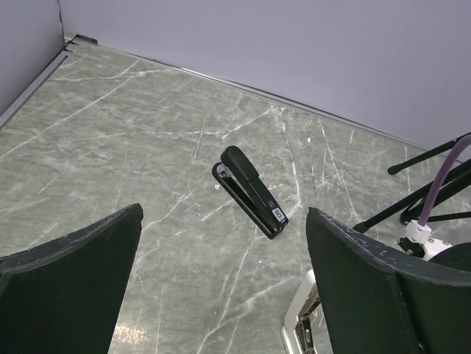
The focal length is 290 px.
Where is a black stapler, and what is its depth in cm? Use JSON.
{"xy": [250, 190], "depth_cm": 43.3}
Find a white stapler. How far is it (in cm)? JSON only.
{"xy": [300, 328], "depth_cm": 33.3}
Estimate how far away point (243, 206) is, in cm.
45.4
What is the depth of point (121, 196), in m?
0.41
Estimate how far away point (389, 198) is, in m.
0.58
